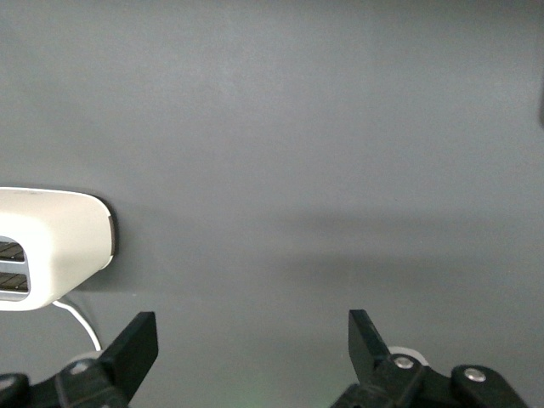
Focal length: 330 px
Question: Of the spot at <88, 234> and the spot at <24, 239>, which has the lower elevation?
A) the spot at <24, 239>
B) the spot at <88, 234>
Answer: B) the spot at <88, 234>

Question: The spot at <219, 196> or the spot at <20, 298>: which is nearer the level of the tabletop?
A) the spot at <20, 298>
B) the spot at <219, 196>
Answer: B) the spot at <219, 196>

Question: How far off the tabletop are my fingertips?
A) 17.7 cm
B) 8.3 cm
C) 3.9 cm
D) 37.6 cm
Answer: D) 37.6 cm

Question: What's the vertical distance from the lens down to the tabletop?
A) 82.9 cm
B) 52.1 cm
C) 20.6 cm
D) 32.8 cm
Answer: B) 52.1 cm

